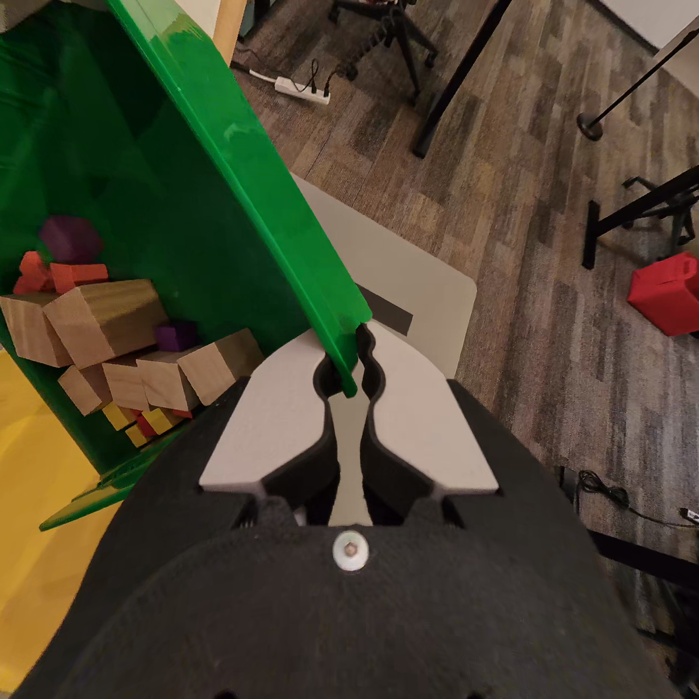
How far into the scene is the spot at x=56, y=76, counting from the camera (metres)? Somewhere near 0.156 metres.
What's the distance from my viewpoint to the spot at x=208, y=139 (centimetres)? That's 10.1 centimetres.
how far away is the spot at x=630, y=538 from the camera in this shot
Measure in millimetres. I'd say 1495 millimetres.
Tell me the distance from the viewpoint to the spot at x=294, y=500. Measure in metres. It's 0.069 metres away.
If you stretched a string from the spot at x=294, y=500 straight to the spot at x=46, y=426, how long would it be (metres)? About 0.458 metres, straight-line.
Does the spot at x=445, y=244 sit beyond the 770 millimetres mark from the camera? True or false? True
